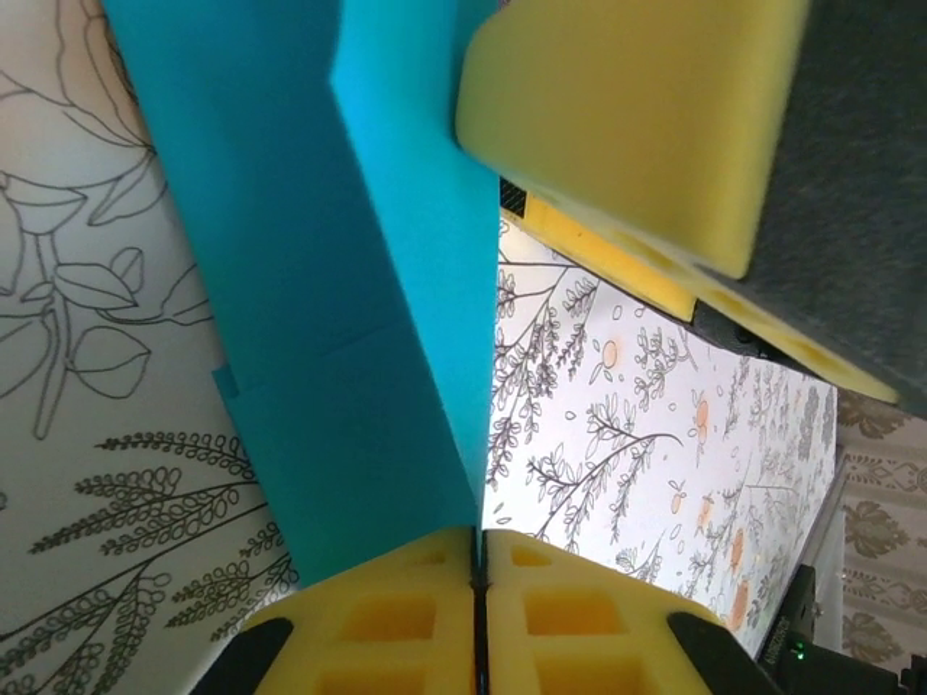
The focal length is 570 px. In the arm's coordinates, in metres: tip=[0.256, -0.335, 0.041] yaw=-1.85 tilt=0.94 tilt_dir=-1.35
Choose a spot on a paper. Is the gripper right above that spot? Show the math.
Paper: at (362, 290)
Where the gripper would land: (379, 521)
Error right in the image ≈ -0.022 m
Error up in the image ≈ 0.044 m
Image right, in the arm's axes = (cos(yaw), sin(yaw)) = (cos(-1.85), sin(-1.85)) = (-0.276, -0.961)
Image up, in the arm's axes = (-sin(yaw), cos(yaw)) = (0.961, -0.276)
Move = error right · image right + error up · image up = -0.022 · (-0.276, -0.961) + 0.044 · (0.961, -0.276) = (0.048, 0.009) m
Goal = tip + move = (0.256, -0.335) + (0.048, 0.009) = (0.304, -0.326) m
Distance to move = √(0.048² + 0.009²) = 0.049 m
Lined up (within 0.02 m)? 0.049 ≥ 0.02, so no
